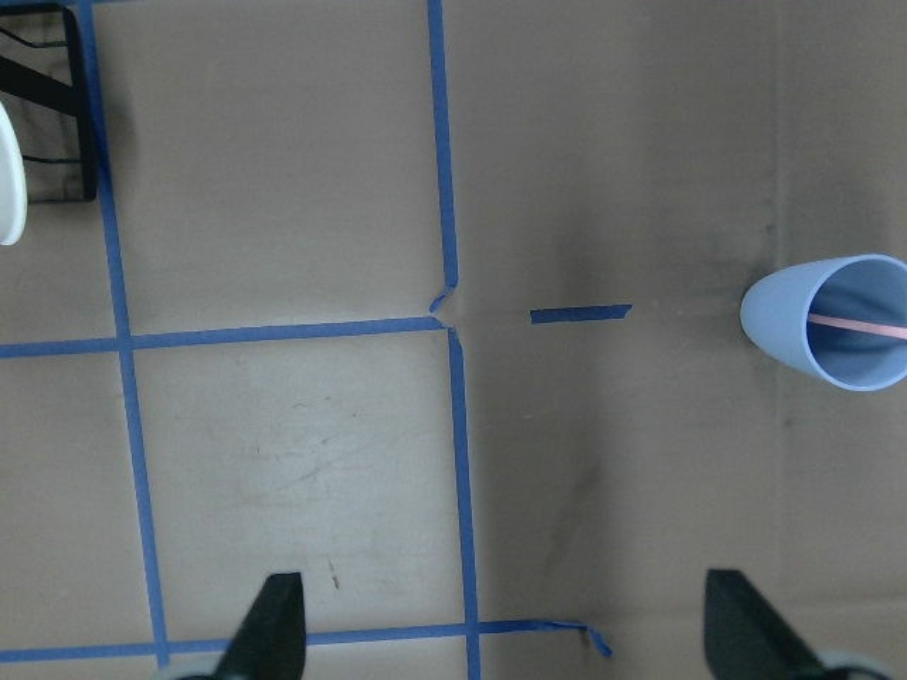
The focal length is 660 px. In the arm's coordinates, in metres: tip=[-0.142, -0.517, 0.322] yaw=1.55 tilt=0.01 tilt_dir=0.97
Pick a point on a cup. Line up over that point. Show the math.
Cup: at (829, 333)
Spot straight below the gripper: (469, 371)
Error right in the image ≈ 0.251 m
Error up in the image ≈ 0.028 m
Image right, in the arm's axes = (cos(yaw), sin(yaw)) = (cos(1.55), sin(1.55)) = (0.021, 1.000)
Image up, in the arm's axes = (-sin(yaw), cos(yaw)) = (-1.000, 0.021)
Move = error right * image right + error up * image up = 0.251 * (0.021, 1.000) + 0.028 * (-1.000, 0.021) = (-0.023, 0.252) m
Goal = tip + move = (-0.142, -0.517) + (-0.023, 0.252) = (-0.165, -0.265) m
Distance to move = sqrt((-0.023)^2 + 0.252^2) = 0.253 m
Lined up already (within 0.02 m)? 0.253 >= 0.02, so no
